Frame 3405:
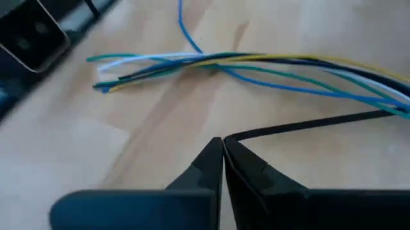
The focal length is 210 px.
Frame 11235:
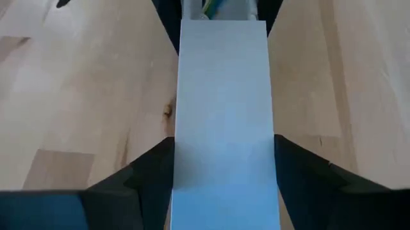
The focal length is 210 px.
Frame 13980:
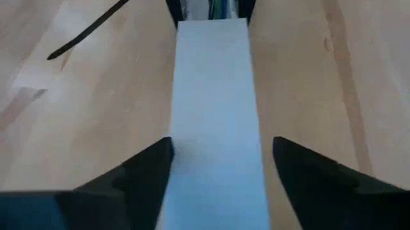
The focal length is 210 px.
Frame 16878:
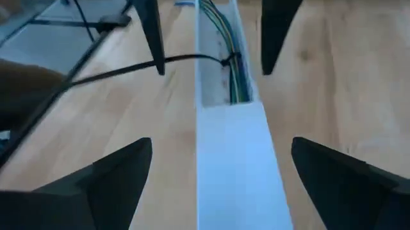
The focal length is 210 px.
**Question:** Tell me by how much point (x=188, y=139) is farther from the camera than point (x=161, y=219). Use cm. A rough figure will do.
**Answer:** The gap is 4 cm.

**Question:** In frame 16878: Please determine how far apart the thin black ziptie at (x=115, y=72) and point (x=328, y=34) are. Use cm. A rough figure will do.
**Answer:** Somewhere around 28 cm.

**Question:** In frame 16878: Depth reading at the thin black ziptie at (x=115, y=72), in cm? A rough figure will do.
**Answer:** 27 cm.

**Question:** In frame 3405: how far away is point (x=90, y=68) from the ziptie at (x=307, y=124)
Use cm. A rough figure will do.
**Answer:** About 18 cm apart.

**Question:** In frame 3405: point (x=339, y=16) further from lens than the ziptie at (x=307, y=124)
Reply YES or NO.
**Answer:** YES

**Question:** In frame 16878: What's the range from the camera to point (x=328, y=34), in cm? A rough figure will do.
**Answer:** Its depth is about 27 cm.

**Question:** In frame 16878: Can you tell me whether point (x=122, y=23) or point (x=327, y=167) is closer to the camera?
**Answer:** That's point (x=327, y=167).

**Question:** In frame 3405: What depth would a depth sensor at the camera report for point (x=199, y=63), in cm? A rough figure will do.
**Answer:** Roughly 16 cm from the viewpoint.

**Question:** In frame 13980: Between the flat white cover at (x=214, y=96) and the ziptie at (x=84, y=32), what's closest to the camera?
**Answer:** The flat white cover is nearer the lens.

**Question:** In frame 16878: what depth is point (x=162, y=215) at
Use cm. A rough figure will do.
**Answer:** It's roughly 16 cm from the lens.

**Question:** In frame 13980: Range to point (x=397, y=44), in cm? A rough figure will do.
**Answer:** Somewhere near 20 cm.

